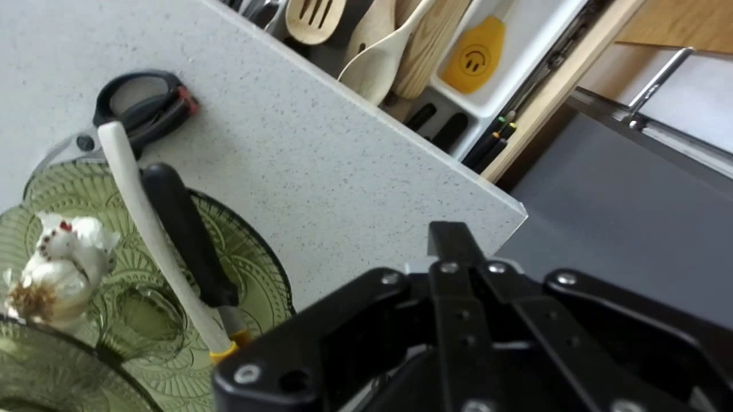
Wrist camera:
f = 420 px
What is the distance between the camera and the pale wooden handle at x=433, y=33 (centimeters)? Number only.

47.0

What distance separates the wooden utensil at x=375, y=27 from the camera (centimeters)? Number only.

46.6

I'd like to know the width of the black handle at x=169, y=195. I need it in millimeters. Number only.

28

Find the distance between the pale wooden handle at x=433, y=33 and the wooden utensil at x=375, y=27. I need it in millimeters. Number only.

66

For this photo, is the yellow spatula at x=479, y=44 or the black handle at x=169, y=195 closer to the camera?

black handle

